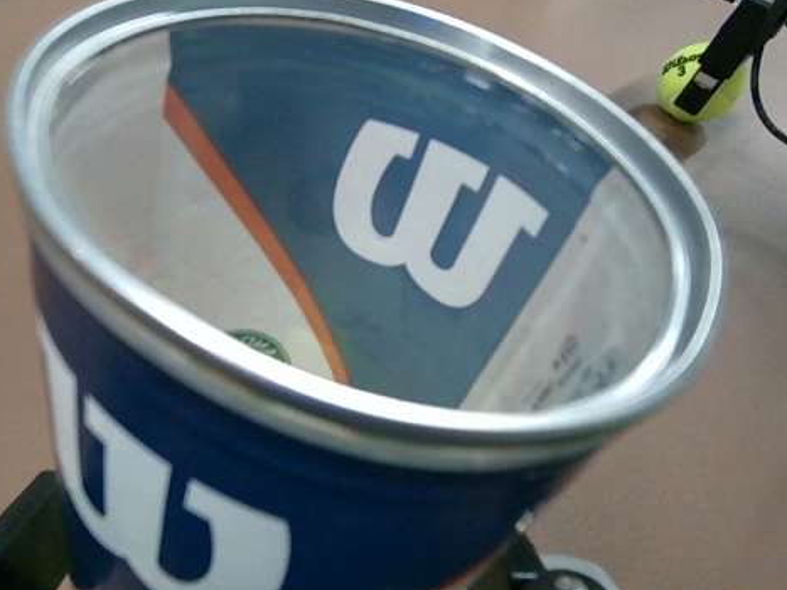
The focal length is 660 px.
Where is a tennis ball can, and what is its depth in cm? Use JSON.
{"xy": [366, 270], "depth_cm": 15.7}
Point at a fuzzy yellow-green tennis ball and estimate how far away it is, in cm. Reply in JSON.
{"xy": [681, 66], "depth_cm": 54.9}
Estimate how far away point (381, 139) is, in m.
0.144
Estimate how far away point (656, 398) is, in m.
0.082
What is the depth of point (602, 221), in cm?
12.1
